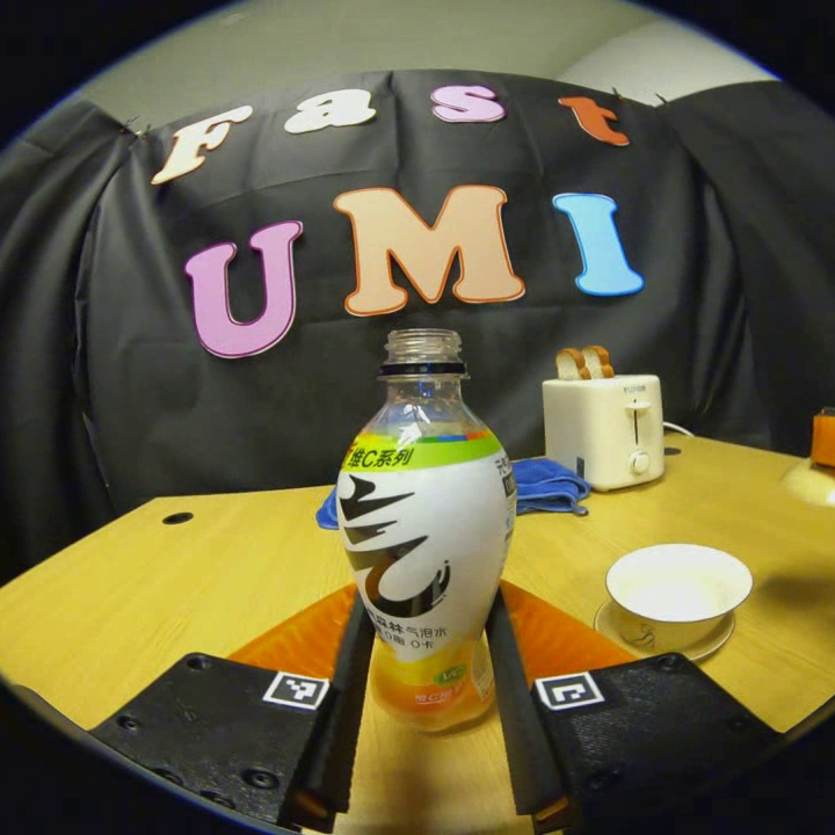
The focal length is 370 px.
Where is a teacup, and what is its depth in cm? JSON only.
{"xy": [658, 622], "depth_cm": 11.2}
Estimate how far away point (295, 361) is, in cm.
66.8
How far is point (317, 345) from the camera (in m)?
0.667
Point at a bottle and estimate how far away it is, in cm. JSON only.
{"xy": [426, 483], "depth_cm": 9.3}
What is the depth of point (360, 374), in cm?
68.0
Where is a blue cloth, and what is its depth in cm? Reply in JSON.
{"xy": [550, 485], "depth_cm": 44.8}
